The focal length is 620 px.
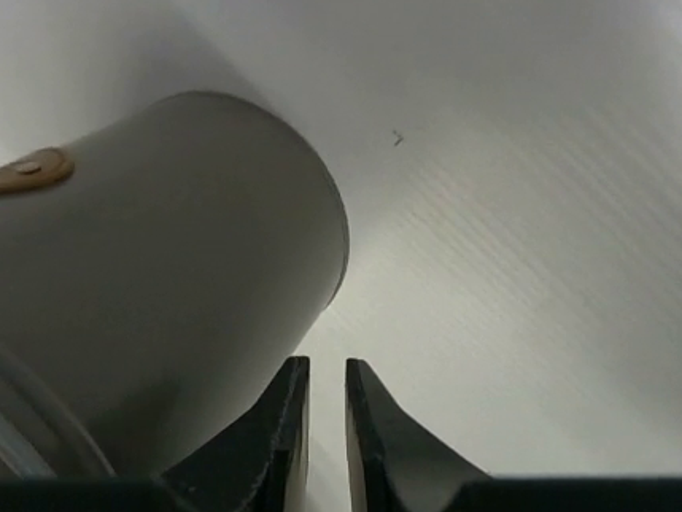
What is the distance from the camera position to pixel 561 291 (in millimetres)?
212

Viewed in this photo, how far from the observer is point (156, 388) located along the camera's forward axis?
134mm

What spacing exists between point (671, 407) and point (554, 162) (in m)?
0.100

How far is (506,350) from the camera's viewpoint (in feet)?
0.754

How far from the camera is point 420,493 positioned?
68 millimetres

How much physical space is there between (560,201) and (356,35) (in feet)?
0.268

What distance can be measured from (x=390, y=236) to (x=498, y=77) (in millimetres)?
66

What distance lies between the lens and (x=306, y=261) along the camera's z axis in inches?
7.91

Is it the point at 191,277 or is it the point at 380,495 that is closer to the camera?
the point at 380,495

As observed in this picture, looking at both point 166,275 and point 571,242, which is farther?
point 571,242

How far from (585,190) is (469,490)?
0.174m

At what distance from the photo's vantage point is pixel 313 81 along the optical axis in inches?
8.17

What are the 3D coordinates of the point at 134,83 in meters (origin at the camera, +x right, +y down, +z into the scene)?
(-0.076, -0.063, 0.231)

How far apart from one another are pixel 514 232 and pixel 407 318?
0.054 m

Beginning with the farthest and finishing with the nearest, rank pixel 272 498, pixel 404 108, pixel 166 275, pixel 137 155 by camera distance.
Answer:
pixel 404 108 > pixel 137 155 > pixel 166 275 > pixel 272 498

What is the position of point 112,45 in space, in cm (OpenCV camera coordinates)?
(-8.3, -7.6, 22.7)

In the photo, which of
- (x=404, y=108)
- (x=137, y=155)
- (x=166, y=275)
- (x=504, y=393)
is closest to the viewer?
(x=166, y=275)

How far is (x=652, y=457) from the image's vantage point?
0.752 feet

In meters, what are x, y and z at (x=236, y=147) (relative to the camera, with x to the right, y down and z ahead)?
(-0.032, -0.033, 0.193)

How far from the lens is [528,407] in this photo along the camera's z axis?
23.8 cm

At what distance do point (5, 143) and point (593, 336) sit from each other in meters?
0.250

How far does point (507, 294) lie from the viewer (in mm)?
219
